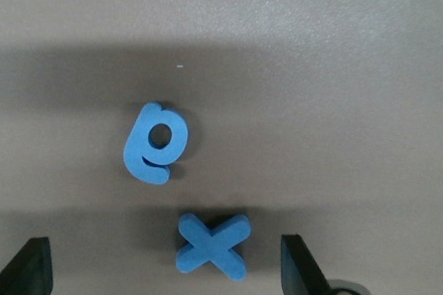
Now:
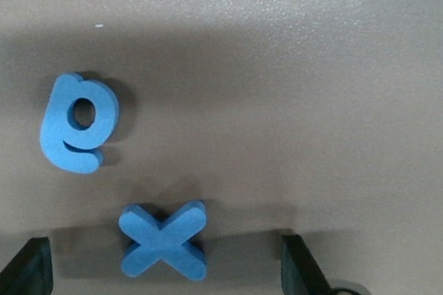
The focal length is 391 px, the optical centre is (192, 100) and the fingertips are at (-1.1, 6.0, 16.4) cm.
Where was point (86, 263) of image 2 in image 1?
[146, 256]
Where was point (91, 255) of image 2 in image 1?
[151, 249]
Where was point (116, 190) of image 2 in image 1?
[178, 199]
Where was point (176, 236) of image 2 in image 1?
[224, 242]
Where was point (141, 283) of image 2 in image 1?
[189, 278]
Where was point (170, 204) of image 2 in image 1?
[221, 215]
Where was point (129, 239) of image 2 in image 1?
[185, 240]
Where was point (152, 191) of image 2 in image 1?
[207, 203]
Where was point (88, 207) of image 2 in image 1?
[153, 211]
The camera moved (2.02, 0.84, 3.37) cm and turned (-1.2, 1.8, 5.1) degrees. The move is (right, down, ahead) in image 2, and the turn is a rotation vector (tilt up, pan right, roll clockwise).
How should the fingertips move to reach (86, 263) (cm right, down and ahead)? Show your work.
In image 1: (146, 256)
Lens distortion: small
Corrected for the turn = (146, 256) rotated by (1.2, -1.8, -5.1) degrees = (148, 251)
Parallax in x = 148 - 86 = 62 px
Pixels from centre = 148 - 192 = -44 px
Depth = (focal length * move right - pixels from centre * move ahead) / parallax = (391 * 2.02 - (-44) * 3.37) / 62 = (789.82 - (-148.28)) / 62 = 938.1 / 62 = 15.1 cm
Right of the camera = (x - centre x) * depth / focal length = (86 - 192) * 15.1 / 391 = -4.1 cm
Down from the camera = (y - centre y) * depth / focal length = (263 - 100) * 15.1 / 391 = 6.3 cm
Offset = (right, down, depth) - fingertips = (-4.1, 6.3, 15.1) - (-1.1, 6.0, 16.4) = (-3.0, 0.3, -1.3) cm
Between the fingers? maybe
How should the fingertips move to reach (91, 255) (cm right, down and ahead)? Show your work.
In image 1: (151, 249)
Lens distortion: small
Corrected for the turn = (151, 249) rotated by (1.2, -1.8, -5.1) degrees = (152, 244)
Parallax in x = 152 - 91 = 61 px
Pixels from centre = 152 - 192 = -40 px
Depth = (focal length * move right - pixels from centre * move ahead) / parallax = (391 * 2.02 - (-40) * 3.37) / 61 = (789.82 - (-134.8)) / 61 = 924.62 / 61 = 15.2 cm
Right of the camera = (x - centre x) * depth / focal length = (91 - 192) * 15.2 / 391 = -3.9 cm
Down from the camera = (y - centre y) * depth / focal length = (255 - 100) * 15.2 / 391 = 6.0 cm
Offset = (right, down, depth) - fingertips = (-3.9, 6.0, 15.2) - (-1.1, 6.0, 16.4) = (-2.8, 0.0, -1.2) cm
Between the fingers? maybe
